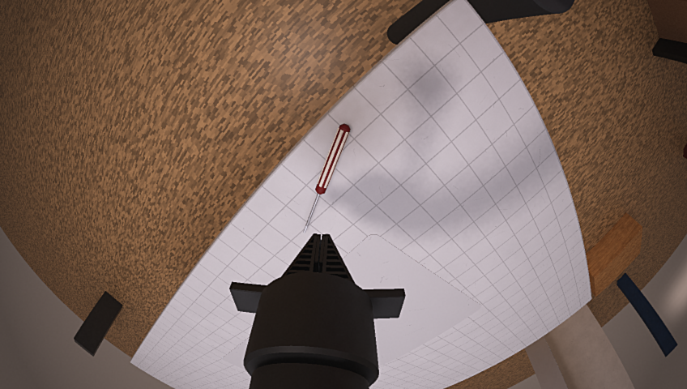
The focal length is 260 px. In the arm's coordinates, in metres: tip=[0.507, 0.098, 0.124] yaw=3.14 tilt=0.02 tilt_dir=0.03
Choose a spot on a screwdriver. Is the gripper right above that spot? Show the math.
Screwdriver: at (330, 164)
Where the gripper would land: (329, 181)
Gap right in the image ≈ 0.000 m
Gap up in the image ≈ 0.019 m
Image right, in the arm's axes = (cos(yaw), sin(yaw)) = (cos(3.14), sin(3.14)) = (-1.000, 0.002)
Image up, in the arm's axes = (-sin(yaw), cos(yaw)) = (-0.002, -1.000)
Move = gap right × image right + gap up × image up = 0.000 × (-1.000, 0.002) + 0.019 × (-0.002, -1.000) = (0.000, -0.019) m
Target = tip + move = (0.507, 0.098) + (0.000, -0.019) = (0.507, 0.079) m
Length of the move = √(0.000² + (-0.019)²) = 0.019 m
Lined up (within 0.02 m)? 0.019 < 0.02, so yes
